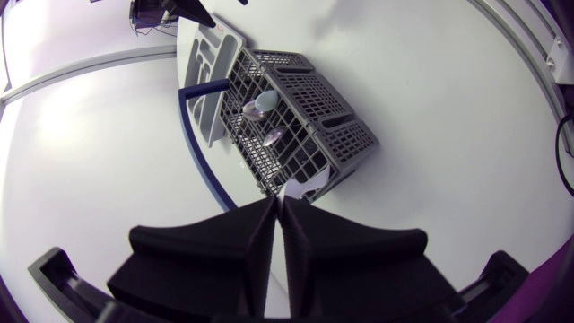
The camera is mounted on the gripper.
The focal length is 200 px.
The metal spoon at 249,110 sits 24cm from the camera.
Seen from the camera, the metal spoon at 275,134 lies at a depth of 23cm.
